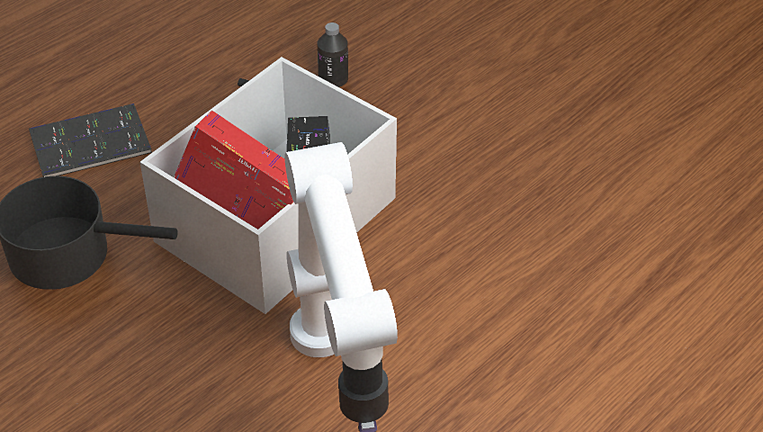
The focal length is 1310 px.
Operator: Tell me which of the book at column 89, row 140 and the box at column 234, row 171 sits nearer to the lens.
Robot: box
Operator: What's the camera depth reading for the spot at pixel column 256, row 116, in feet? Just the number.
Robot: 8.8
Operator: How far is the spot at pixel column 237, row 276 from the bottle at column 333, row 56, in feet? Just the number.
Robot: 2.1
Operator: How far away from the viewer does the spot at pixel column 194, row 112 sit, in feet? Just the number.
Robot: 9.5
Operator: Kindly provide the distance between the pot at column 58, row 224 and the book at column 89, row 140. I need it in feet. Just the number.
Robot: 0.8
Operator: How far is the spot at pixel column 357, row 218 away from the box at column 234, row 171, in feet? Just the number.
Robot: 1.1
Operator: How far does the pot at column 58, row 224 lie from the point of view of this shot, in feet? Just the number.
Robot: 8.7
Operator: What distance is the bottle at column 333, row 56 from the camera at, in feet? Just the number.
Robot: 9.5
